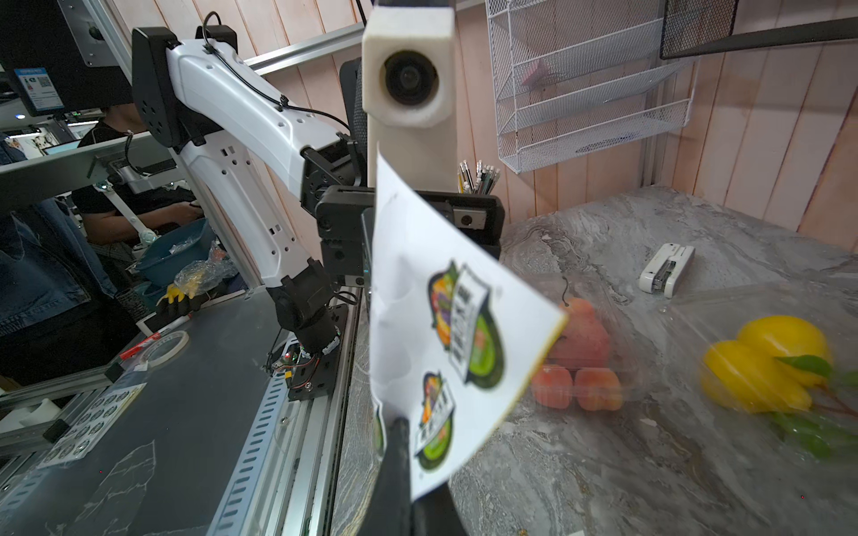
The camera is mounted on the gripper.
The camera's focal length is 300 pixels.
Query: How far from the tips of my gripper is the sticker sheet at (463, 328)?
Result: 5.2 centimetres
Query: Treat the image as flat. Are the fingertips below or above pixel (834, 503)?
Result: above
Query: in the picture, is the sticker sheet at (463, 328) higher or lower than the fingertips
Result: higher
